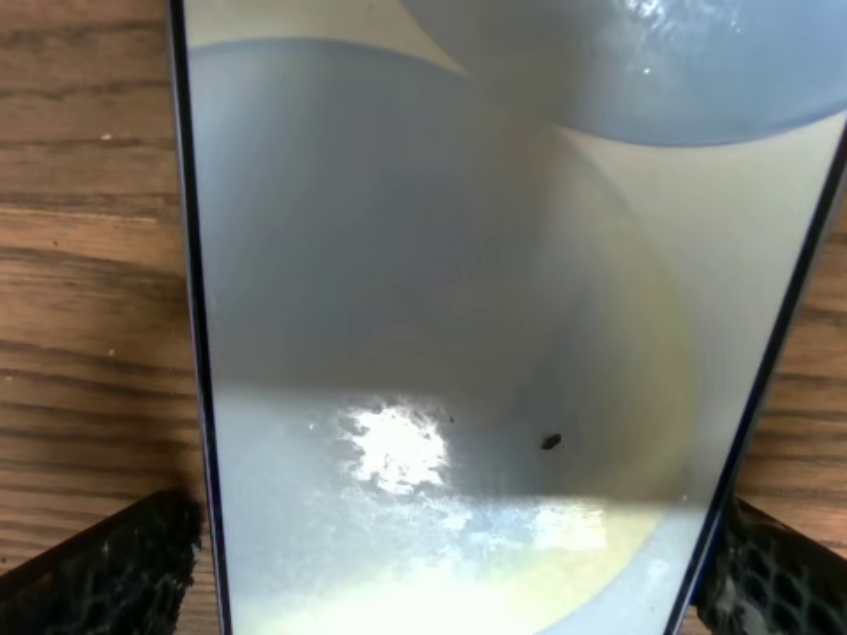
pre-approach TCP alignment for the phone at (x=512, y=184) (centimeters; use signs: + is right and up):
[0.9, 5.6]
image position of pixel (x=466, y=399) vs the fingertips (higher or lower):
higher
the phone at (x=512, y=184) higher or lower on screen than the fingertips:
higher
